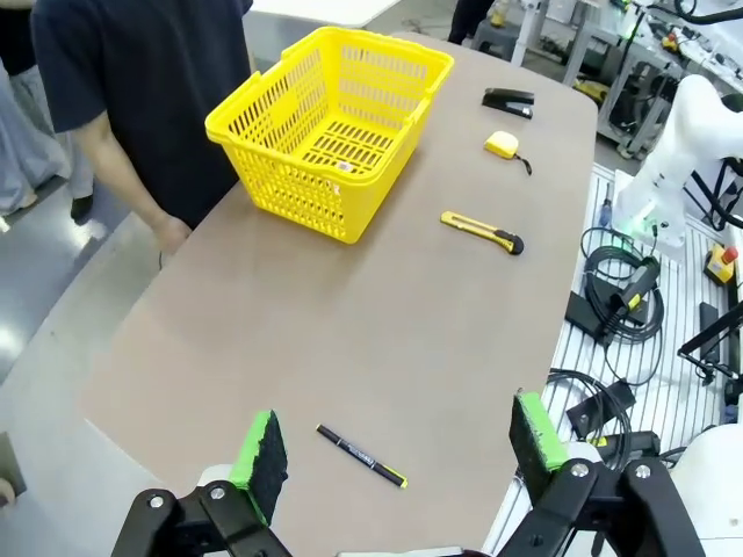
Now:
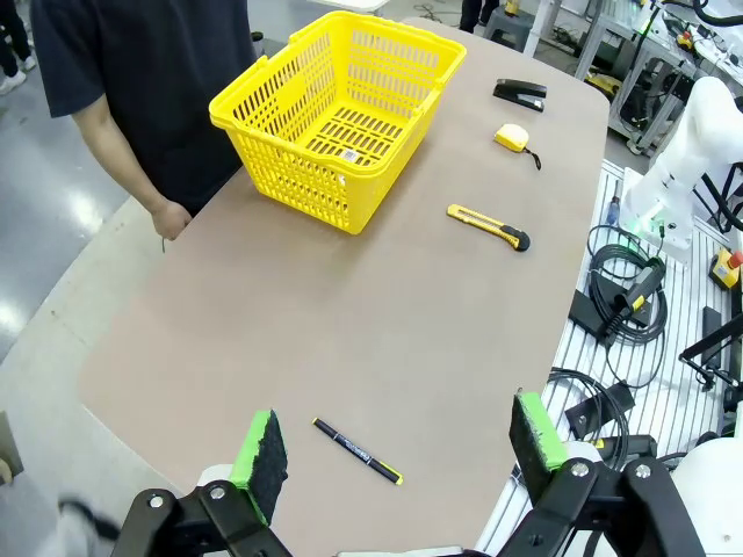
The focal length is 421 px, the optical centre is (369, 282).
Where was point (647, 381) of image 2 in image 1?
[647, 378]
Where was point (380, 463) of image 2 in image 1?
[384, 467]
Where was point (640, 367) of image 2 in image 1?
[639, 364]
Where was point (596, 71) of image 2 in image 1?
[583, 78]
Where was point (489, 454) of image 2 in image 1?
[492, 454]
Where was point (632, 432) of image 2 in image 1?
[634, 429]
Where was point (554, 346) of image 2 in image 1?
[552, 347]
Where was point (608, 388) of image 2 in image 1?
[609, 386]
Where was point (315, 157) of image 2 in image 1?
[310, 167]
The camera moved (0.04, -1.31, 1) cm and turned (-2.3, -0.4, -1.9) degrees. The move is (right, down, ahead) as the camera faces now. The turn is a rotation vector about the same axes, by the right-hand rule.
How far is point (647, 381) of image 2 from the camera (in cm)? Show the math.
In image 1: (647, 378)
Lens distortion: too large to triangulate
Depth by eye: about 70.0 cm
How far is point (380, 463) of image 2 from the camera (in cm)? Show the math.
In image 1: (384, 467)
Lens distortion: too large to triangulate
Depth by eye: about 48.2 cm
